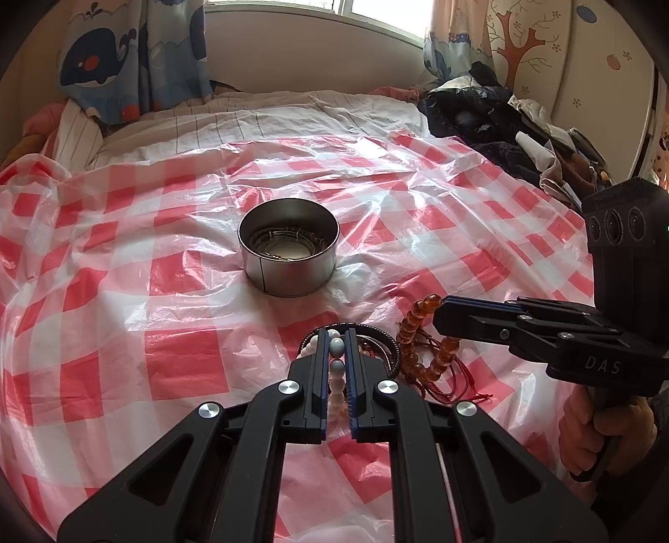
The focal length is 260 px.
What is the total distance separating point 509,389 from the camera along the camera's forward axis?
0.178 metres

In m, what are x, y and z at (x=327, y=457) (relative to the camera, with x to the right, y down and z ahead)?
(-0.003, 0.124, 0.139)

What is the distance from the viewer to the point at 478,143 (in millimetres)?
614

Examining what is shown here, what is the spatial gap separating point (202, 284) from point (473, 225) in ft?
1.128

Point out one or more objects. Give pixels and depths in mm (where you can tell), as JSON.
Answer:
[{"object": "black coiled bracelet", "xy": [393, 343]}, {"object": "checked sheet", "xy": [126, 293], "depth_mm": 180}, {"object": "round metal tin", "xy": [289, 247], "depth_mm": 284}, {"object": "white bead bracelet", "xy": [337, 368]}]

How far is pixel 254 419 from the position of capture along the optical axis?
0.206ft

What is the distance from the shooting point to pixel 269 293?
0.241m

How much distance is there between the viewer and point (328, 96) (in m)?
0.748

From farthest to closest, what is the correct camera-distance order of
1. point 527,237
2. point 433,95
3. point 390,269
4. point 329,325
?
point 433,95, point 527,237, point 390,269, point 329,325

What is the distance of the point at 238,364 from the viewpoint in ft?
0.554

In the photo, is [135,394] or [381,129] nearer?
[135,394]

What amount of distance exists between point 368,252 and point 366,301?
0.065 m

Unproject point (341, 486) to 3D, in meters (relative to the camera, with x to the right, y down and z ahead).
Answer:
(0.006, 0.140, 0.124)

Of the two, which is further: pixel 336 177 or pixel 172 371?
pixel 336 177

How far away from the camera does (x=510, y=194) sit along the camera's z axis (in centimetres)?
44.6

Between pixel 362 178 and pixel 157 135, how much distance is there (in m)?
0.534

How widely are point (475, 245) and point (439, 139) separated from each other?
1.417 feet

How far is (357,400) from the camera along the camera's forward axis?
0.248ft
